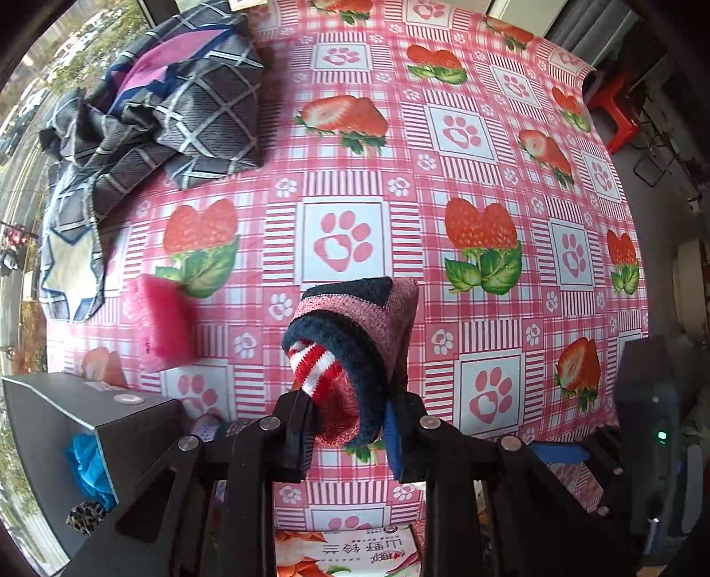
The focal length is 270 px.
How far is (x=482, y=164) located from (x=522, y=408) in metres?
0.233

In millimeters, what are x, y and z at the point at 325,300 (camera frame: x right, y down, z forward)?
(-8, -1, 97)

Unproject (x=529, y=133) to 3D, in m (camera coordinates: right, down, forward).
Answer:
(0.218, -0.204, 0.226)

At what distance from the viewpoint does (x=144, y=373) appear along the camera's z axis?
185mm

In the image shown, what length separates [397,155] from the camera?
0.212 meters

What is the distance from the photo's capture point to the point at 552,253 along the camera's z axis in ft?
0.698

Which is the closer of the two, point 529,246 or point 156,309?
point 156,309

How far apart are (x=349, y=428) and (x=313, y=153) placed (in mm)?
212

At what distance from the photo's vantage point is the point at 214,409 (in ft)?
0.609

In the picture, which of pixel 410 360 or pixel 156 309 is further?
pixel 410 360

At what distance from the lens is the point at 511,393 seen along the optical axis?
19.8cm

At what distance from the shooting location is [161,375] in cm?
18.6

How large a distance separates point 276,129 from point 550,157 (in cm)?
31.0

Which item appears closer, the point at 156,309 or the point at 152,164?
the point at 156,309

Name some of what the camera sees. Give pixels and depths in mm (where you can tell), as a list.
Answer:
- strawberry tablecloth (488,147): 220 mm
- black open box (89,426)
- printed packet (346,551)
- pink sponge (162,324): 154 mm
- crumpled plaid cloth (169,107): 145 mm

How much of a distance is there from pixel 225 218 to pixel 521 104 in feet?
1.248

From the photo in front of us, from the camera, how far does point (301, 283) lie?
7.79 inches

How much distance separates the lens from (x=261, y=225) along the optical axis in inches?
7.88
